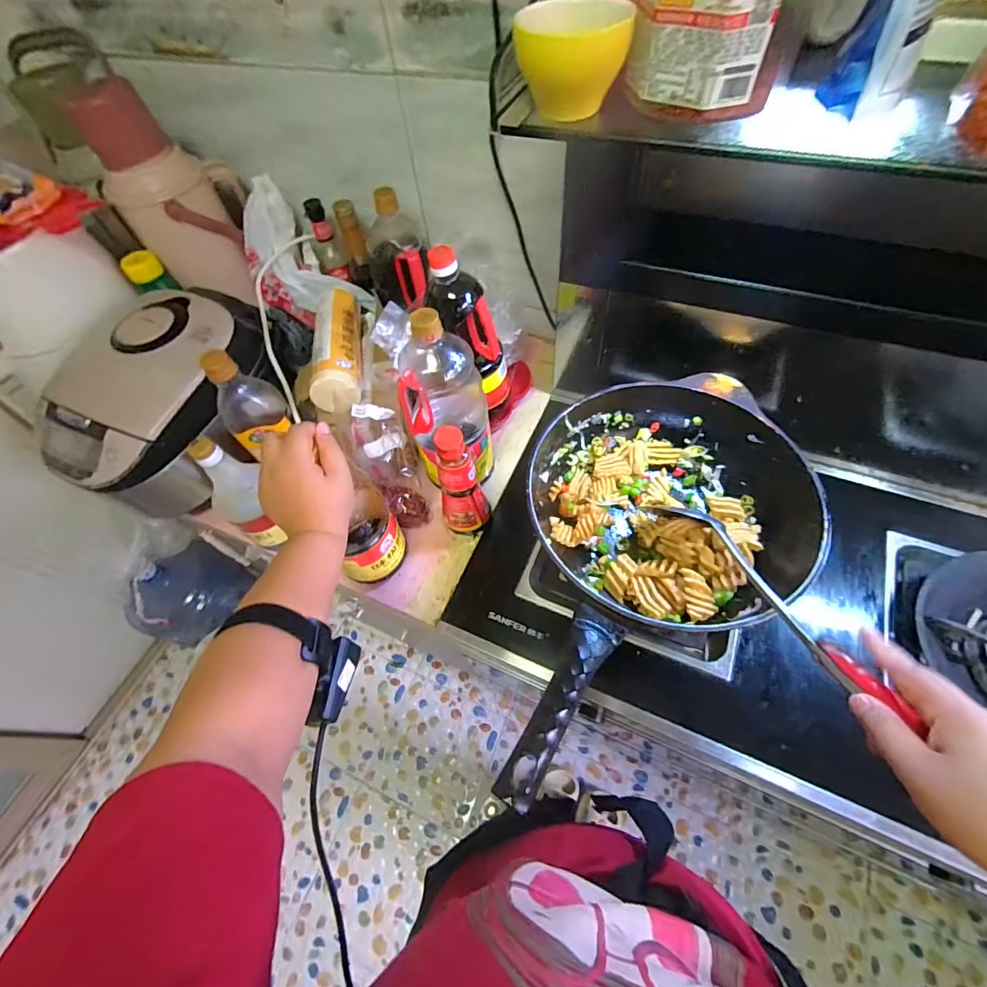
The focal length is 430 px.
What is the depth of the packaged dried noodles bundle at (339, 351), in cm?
63.2
